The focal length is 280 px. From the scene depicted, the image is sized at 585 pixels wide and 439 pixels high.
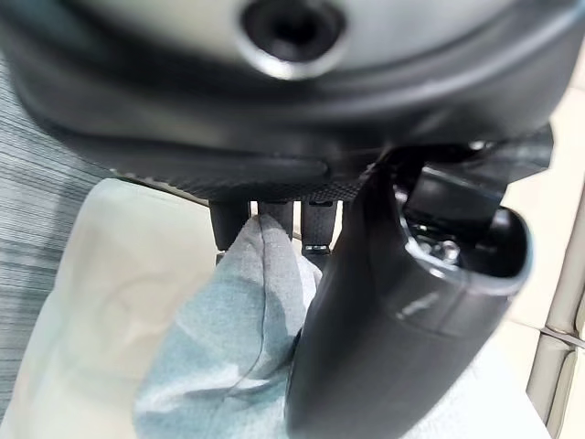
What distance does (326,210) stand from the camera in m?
0.12

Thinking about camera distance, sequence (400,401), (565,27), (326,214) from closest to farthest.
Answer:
(565,27), (400,401), (326,214)

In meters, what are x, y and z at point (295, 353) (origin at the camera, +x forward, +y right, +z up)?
(0.081, -0.003, -0.036)

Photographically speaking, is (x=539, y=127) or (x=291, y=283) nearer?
(x=539, y=127)

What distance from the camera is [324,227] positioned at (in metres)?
0.13

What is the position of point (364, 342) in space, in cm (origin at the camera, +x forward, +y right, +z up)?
(6.3, 1.3, -2.6)

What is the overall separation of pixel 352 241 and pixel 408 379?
1.31 inches

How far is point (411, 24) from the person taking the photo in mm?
42

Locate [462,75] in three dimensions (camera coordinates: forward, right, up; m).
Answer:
(0.046, 0.026, 0.026)

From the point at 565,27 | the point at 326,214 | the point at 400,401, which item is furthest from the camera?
the point at 326,214

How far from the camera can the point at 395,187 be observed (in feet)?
0.21

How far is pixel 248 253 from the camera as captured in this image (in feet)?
0.29

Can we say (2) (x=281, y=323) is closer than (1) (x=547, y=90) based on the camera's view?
No

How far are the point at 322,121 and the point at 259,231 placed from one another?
0.169 ft

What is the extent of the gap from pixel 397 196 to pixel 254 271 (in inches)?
1.83

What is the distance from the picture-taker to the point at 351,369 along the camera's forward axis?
2.67 inches

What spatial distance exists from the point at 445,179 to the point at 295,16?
43mm

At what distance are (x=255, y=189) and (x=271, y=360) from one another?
1.94 inches

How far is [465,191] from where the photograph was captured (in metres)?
0.06

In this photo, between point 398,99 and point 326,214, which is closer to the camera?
point 398,99

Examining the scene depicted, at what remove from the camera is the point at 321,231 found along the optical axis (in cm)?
13.6

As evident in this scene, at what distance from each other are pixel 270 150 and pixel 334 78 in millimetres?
19

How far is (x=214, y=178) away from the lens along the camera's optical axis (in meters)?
0.07
